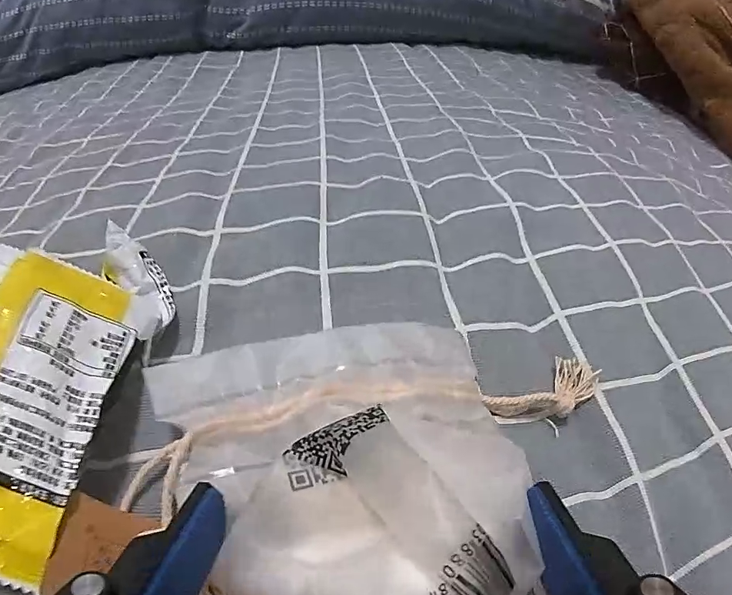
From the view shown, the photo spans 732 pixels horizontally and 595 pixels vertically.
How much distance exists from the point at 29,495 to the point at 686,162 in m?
0.509

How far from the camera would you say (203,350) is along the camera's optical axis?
0.527ft

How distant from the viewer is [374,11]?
55.5 cm

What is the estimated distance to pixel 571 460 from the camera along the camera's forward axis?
5.35 inches

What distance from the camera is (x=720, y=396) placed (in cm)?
15.2

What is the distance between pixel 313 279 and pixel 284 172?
10.2cm

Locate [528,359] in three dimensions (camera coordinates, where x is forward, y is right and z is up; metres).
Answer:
(0.166, 0.060, -0.022)

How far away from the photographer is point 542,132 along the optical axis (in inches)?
13.85

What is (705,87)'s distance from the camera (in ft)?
1.429

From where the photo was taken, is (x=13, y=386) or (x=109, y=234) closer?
(x=13, y=386)

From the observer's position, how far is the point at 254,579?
9.0 centimetres

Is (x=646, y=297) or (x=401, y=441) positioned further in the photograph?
(x=646, y=297)

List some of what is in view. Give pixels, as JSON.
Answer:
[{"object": "clear plastic bag", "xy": [382, 547]}]

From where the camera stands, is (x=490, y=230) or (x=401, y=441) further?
(x=490, y=230)

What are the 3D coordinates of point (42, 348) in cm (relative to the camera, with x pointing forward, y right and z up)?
(11.8, -9.7, -1.1)

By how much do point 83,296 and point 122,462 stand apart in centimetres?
5.5

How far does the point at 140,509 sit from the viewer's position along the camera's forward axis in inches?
4.57

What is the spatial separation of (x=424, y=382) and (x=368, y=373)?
14 mm
